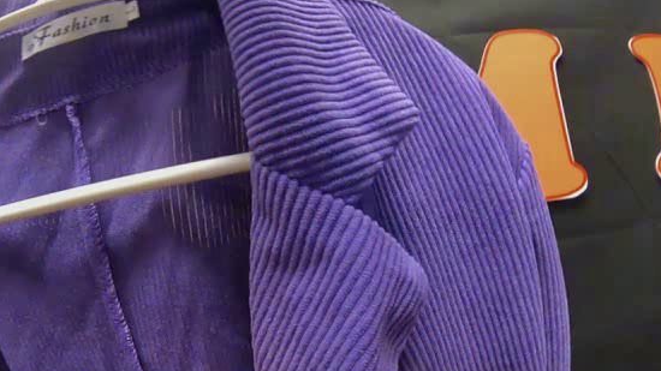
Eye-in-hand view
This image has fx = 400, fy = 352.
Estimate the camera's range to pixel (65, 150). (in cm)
14.1 cm
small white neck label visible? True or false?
True
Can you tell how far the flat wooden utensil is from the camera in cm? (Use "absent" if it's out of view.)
absent
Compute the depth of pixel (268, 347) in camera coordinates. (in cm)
11.2 cm
